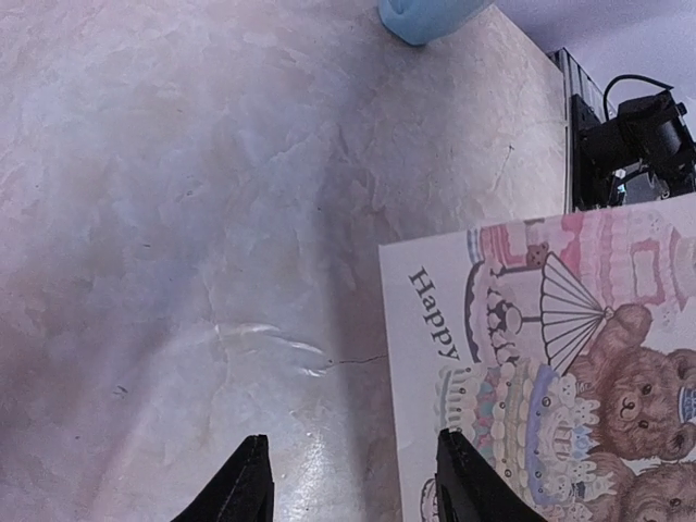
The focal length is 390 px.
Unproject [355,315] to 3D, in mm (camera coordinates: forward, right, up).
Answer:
(227, 3, -32)

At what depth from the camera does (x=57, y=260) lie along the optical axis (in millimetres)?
154

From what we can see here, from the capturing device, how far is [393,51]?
0.29 metres

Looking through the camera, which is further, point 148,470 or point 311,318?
point 311,318

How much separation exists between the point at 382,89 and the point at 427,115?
0.145 feet

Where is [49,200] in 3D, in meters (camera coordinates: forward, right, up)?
(0.156, -0.156, 0.032)

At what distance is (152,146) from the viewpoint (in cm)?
18.8

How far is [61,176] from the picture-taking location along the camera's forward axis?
0.527ft

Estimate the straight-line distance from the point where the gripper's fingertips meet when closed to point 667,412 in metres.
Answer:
0.12

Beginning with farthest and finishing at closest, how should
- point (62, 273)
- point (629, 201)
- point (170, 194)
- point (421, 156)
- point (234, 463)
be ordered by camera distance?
point (629, 201) → point (421, 156) → point (170, 194) → point (62, 273) → point (234, 463)

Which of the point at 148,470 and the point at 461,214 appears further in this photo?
the point at 461,214

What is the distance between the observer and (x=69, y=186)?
0.533ft

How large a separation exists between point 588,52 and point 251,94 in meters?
0.57

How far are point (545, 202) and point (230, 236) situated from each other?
30.3 centimetres

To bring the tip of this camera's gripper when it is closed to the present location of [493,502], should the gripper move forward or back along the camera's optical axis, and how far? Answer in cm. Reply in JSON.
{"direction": "back", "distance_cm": 3.5}

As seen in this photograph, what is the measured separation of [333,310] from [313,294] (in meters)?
0.01

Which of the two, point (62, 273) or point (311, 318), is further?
point (311, 318)

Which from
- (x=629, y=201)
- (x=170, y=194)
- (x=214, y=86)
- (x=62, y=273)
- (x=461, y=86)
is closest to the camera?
(x=62, y=273)

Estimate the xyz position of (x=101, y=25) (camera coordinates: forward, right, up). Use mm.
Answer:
(180, -161, 154)

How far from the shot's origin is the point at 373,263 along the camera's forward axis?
23.9 cm

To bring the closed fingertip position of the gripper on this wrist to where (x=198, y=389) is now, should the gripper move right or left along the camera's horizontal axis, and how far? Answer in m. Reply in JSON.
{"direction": "left", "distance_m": 0.077}

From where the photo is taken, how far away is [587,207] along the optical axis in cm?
38.0

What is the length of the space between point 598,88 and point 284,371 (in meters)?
0.68

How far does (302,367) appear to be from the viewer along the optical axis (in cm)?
20.5

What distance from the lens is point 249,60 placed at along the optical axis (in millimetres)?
226

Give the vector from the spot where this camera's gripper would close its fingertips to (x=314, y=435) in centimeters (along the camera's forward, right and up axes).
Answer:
(10.6, -2.1, -4.7)

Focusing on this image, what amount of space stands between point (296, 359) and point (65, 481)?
0.14m
